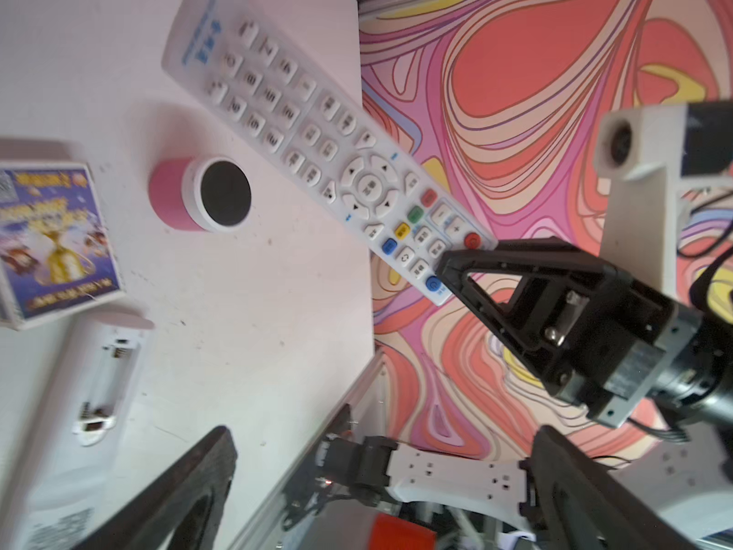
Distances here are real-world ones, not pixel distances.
Euclidean distance the point at (x=257, y=222) to the point at (x=161, y=520) ... 334mm.
camera depth of the point at (x=587, y=308) ... 149mm.
nearer item, the point at (x=257, y=222) vs the point at (x=128, y=247) ... The point at (x=128, y=247).
